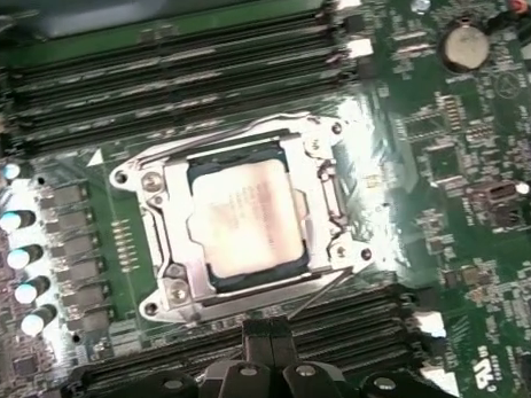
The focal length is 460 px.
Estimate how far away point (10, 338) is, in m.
0.182
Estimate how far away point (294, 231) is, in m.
0.188
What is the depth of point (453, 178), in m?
0.204
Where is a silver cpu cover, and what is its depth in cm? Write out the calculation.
Pixel: (258, 213)
Endpoints: (149, 239), (339, 195)
Apparent span = √((339 − 149)² + (239 − 195)²) = 195 px
Actual span ≈ 8.1 cm
Depth = focal length × actual span / apparent span = 460 × 8.1 / 195 = 19.1 cm
